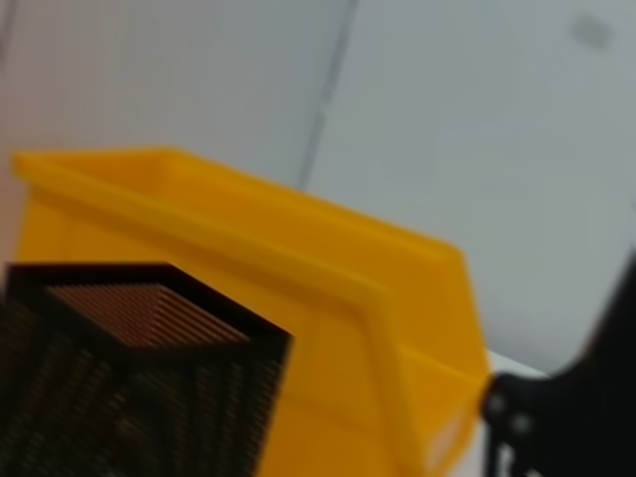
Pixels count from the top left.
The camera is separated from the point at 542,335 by 0.855 meters.
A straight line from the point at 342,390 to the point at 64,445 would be 0.136 meters long.
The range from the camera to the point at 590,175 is 0.827 meters.
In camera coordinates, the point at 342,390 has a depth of 0.434 meters.
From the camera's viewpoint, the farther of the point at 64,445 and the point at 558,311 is the point at 558,311.
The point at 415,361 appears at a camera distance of 0.550 meters.
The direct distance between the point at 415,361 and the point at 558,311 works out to 0.330 meters.
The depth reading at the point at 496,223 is 0.859 meters.
